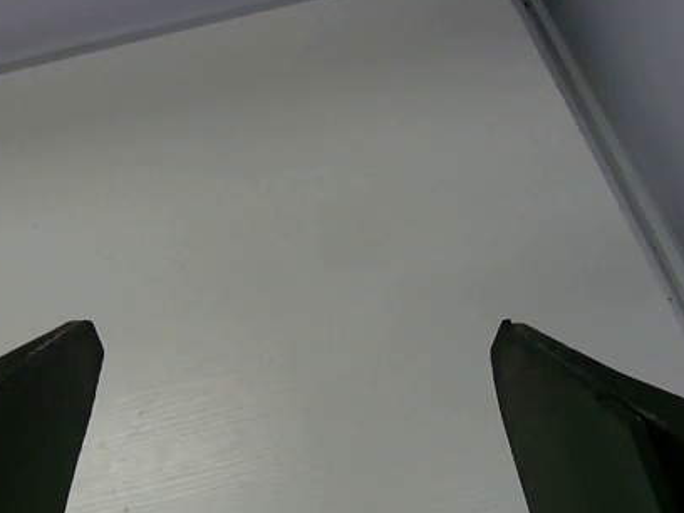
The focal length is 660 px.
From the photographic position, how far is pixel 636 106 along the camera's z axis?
566 millimetres

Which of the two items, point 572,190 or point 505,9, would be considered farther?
point 505,9

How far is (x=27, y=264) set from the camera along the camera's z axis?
1.797 ft

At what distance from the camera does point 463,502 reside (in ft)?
1.396

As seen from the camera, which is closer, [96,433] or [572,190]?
[96,433]

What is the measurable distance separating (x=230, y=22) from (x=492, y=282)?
1.287 feet

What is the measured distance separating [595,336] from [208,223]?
0.310 m

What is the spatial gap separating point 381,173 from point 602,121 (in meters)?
0.197

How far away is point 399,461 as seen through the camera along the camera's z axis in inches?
17.37

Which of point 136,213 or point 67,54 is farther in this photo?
point 67,54

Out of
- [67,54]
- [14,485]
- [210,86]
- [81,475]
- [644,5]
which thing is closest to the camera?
[14,485]

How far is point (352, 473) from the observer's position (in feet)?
1.444

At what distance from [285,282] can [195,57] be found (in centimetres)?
28.2

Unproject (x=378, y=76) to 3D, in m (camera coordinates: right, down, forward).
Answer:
(0.033, -0.169, 0.619)

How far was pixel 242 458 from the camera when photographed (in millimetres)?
451

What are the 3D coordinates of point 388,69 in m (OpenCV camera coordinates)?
(0.042, -0.175, 0.621)

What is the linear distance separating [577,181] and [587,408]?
0.470 metres

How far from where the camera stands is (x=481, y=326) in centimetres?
48.4

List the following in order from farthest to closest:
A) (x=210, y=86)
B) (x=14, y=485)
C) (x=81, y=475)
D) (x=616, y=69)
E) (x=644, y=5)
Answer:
(x=210, y=86) → (x=616, y=69) → (x=644, y=5) → (x=81, y=475) → (x=14, y=485)

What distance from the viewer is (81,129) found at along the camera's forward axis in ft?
2.041

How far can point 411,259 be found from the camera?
1.695 feet

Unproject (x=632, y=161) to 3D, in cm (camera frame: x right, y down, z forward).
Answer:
(24.2, -7.9, 56.7)

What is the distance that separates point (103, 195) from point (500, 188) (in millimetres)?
343
